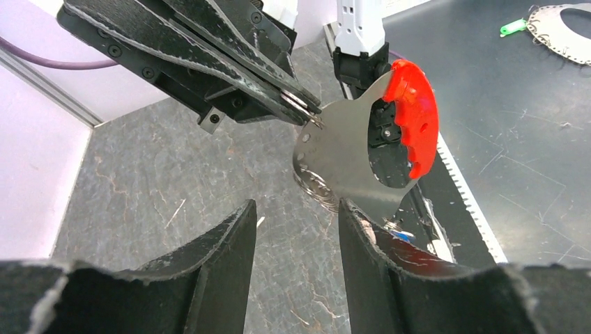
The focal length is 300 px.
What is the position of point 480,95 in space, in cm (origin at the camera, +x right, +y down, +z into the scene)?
(31.7, -12.7, 52.6)

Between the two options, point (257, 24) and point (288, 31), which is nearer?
point (257, 24)

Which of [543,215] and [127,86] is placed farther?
[127,86]

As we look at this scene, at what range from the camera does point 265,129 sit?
0.65m

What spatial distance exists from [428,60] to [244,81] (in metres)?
0.59

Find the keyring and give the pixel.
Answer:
[415,118]

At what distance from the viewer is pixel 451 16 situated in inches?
25.58

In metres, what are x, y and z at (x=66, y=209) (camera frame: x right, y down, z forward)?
(-0.561, 0.099, 0.715)

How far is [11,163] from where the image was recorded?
2.157ft

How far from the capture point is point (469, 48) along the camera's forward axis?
588 millimetres

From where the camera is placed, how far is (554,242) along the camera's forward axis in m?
0.38

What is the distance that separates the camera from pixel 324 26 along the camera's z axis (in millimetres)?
766

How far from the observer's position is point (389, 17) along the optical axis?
711 mm

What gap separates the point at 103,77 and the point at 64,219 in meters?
0.37

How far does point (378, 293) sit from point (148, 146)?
0.78m

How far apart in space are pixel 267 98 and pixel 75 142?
36.58 inches

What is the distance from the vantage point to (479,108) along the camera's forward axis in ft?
1.69

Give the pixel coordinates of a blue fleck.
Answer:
(402, 236)

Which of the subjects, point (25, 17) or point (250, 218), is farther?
point (25, 17)
